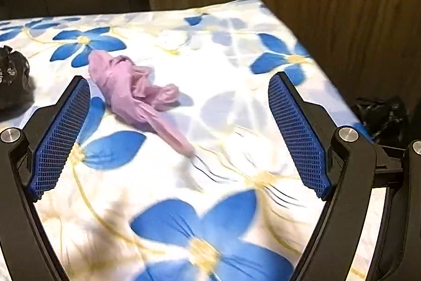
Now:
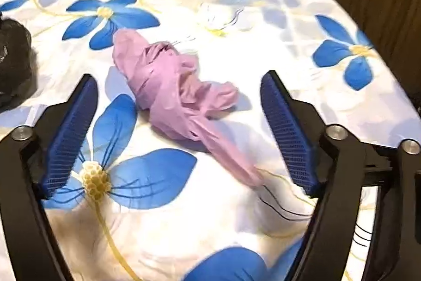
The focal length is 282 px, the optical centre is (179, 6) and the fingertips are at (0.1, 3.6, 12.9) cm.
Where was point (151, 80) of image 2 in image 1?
[110, 80]
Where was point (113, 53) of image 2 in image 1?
[89, 69]
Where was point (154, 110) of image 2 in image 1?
[114, 101]
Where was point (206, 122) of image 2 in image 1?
[154, 111]
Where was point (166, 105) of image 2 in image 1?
[120, 94]
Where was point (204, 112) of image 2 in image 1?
[154, 105]
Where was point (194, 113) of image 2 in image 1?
[144, 104]
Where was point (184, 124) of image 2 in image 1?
[134, 109]
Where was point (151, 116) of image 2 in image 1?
[113, 107]
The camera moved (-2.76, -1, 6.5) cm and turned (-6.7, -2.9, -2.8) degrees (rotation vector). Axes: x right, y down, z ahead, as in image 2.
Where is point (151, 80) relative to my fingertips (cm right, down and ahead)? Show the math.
In image 1: (110, 80)
Lens distortion: small
Corrected for the turn = (110, 80) rotated by (6.7, 2.9, 2.8) degrees = (124, 42)
Disparity in y = 42 − 80 = -38 px
Pixels from centre = 42 − 6 = 36 px
Depth = (focal length × move down − pixels from centre × move ahead) / disparity = (282 × (-1) − 36 × 6.5) / (-38) = (-282 − 234) / (-38) = -516 / (-38) = 13.6 cm
Right of the camera = (x − centre x) × depth / focal length = (151 − 179) × 13.6 / 282 = -1.4 cm
Down from the camera = (y − centre y) × depth / focal length = (80 − 6) × 13.6 / 282 = 3.6 cm
From the fingertips = (right, down, depth) − fingertips = (-1.4, 3.6, 13.6) − (0.1, 3.6, 12.9) = (-1.5, 0.0, 0.7) cm
Between the fingers? maybe
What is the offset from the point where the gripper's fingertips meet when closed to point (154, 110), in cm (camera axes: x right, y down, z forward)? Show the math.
In image 1: (114, 101)
Lens distortion: small
Corrected for the turn = (114, 101) rotated by (6.7, 2.9, 2.8) degrees = (127, 62)
Disparity in y = 62 − 110 = -48 px
Pixels from centre = 62 − 6 = 56 px
Depth = (focal length × move down − pixels from centre × move ahead) / disparity = (282 × (-1) − 56 × 6.5) / (-48) = (-282 − 364) / (-48) = -646 / (-48) = 13.5 cm
Right of the camera ≈ -1.2 cm
Down from the camera ≈ 5.3 cm
From the fingertips = (right, down, depth) − fingertips = (-1.2, 5.3, 13.5) − (0.1, 3.6, 12.9) = (-1.3, 1.7, 0.6) cm
Between the fingers? maybe
